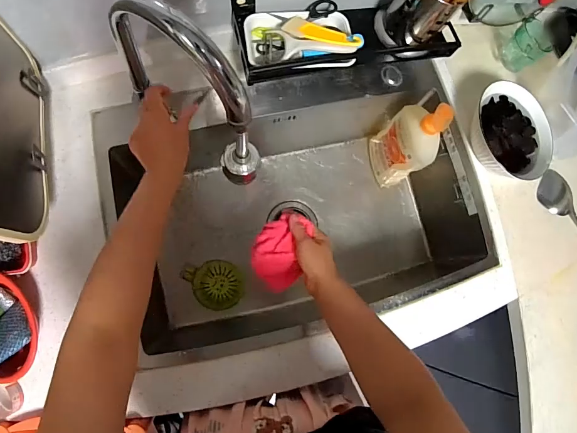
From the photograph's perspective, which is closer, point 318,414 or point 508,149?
point 318,414

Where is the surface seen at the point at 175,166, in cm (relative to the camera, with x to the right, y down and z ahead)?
(-14.2, -6.1, 47.0)

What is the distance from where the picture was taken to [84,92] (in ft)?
1.98

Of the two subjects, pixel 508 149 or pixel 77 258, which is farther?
pixel 508 149

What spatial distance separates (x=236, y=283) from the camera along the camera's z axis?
30.92 inches

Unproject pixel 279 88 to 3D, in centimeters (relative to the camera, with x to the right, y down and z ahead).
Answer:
(-1.4, -22.7, 66.4)

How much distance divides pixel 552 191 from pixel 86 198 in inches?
38.87

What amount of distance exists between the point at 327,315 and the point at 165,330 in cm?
39.0

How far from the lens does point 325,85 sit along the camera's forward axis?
26.93 inches

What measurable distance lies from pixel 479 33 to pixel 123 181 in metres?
0.85

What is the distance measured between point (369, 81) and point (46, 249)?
25.88 inches

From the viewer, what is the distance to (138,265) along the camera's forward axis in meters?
0.40

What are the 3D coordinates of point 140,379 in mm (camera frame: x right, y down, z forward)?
(-223, 263, 538)

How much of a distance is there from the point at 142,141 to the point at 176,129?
0.156 ft

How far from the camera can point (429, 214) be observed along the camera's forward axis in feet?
2.97

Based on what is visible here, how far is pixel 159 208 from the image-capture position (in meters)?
0.45

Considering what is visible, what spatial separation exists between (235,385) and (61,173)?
1.481 ft

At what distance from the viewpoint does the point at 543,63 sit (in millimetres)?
726

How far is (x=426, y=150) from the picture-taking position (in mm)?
680

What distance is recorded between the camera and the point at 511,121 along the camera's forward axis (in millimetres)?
669

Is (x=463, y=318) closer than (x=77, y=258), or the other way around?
(x=77, y=258)
